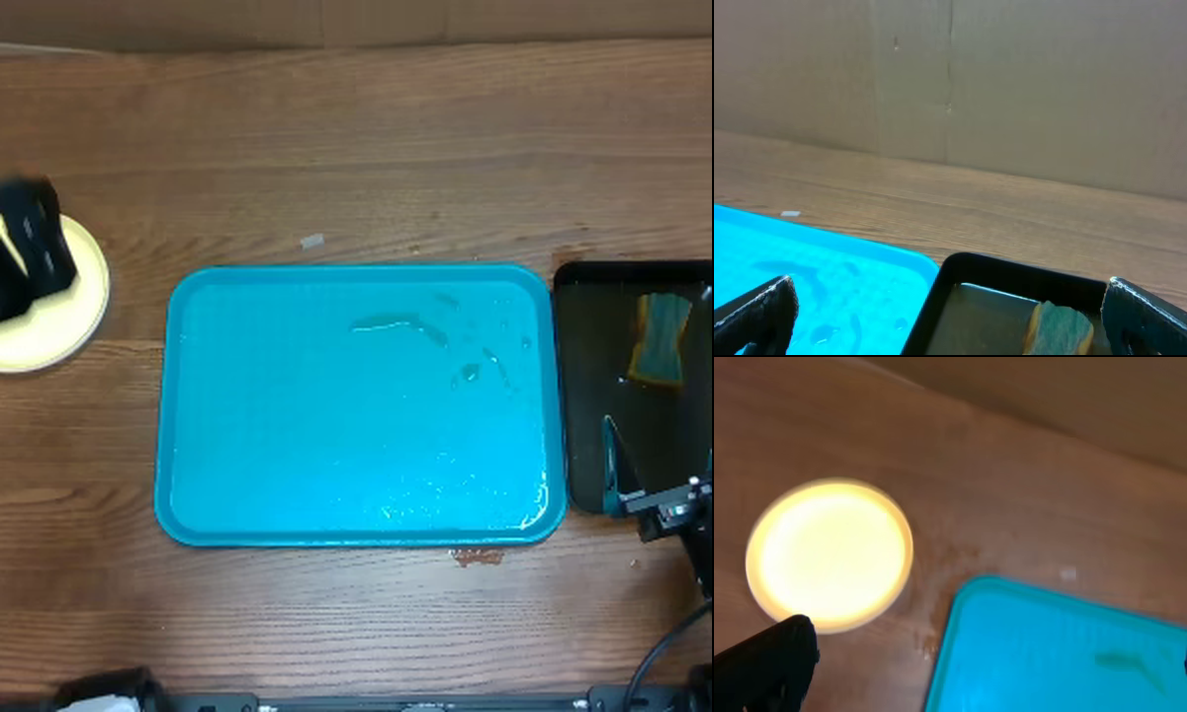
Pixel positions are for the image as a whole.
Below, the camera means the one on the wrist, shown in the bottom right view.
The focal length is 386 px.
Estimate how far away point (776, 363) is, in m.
0.601
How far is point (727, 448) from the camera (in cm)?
51.5
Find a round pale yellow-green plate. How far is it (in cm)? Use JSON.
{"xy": [829, 557], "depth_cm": 47.2}
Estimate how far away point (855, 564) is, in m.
0.476
